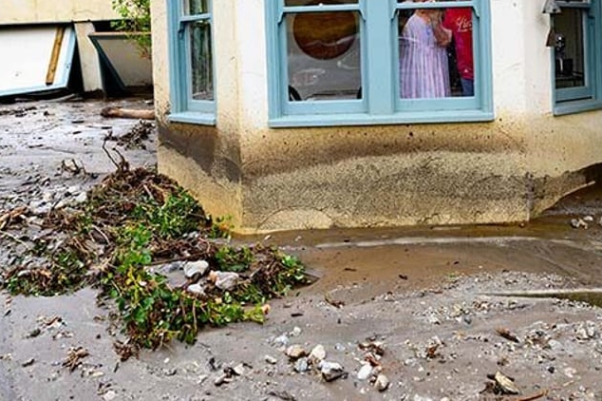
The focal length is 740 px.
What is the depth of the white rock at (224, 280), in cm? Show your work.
Edge pixels: (209, 277), (240, 279)
Actual span ≈ 18.1 cm
Apparent span = √((240 − 209)² + (279 − 277)²) = 31 px
Depth = focal length × actual span ÷ apparent span = 740 × 18.1 ÷ 31 = 432.1 cm
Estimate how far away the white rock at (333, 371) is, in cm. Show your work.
Edge pixels: (319, 371), (344, 371)
Actual span ≈ 11.7 cm
Apparent span = 344 − 319 = 25 px
Depth = focal length × actual span ÷ apparent span = 740 × 11.7 ÷ 25 = 346.3 cm
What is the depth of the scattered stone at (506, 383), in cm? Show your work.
Edge pixels: (495, 372), (517, 394)
Actual span ≈ 13.3 cm
Apparent span = √((517 − 495)² + (394 − 372)²) = 31 px
Depth = focal length × actual span ÷ apparent span = 740 × 13.3 ÷ 31 = 317.5 cm
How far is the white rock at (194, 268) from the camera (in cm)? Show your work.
Edge pixels: (182, 269), (209, 269)
Actual span ≈ 16.2 cm
Apparent span = 209 − 182 = 27 px
Depth = focal length × actual span ÷ apparent span = 740 × 16.2 ÷ 27 = 444.0 cm
